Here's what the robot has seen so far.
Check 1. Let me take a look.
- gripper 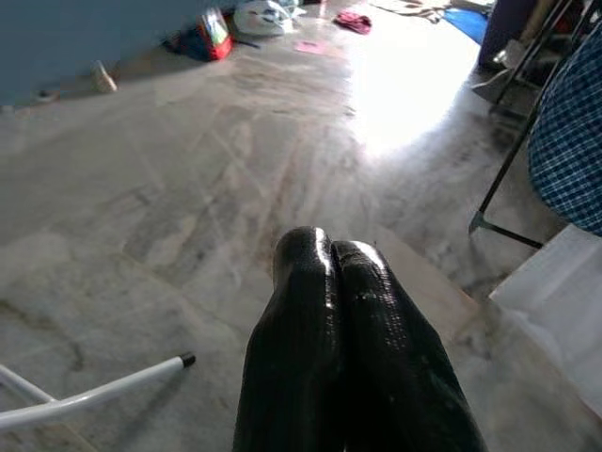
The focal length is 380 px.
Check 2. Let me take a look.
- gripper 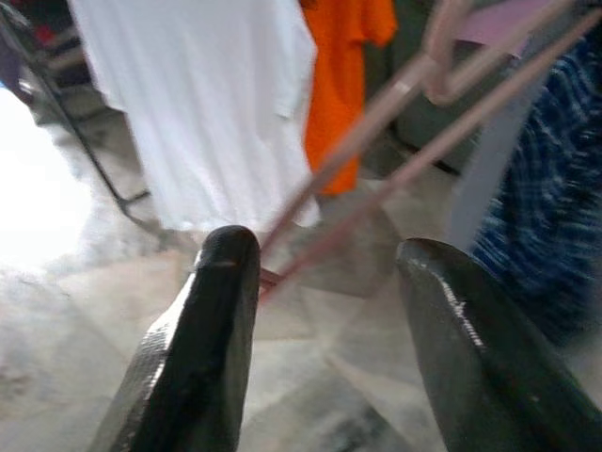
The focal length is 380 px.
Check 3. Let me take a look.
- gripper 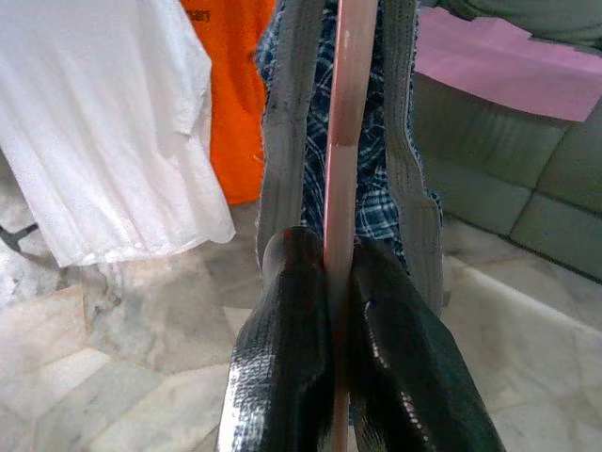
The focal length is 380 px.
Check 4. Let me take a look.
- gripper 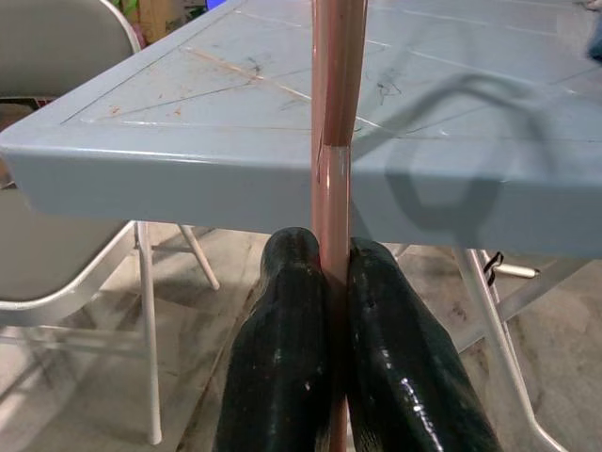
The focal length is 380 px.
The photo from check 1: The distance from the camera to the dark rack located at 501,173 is 1046 millimetres.
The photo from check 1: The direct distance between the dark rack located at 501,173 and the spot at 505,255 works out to 240 millimetres.
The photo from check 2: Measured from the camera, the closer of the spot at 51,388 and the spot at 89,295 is the spot at 51,388.
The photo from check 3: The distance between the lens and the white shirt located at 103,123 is 751 millimetres.
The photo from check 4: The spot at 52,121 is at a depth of 204 millimetres.
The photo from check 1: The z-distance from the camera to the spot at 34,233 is 919 millimetres.
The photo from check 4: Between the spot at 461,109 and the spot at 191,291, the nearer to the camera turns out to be the spot at 461,109.
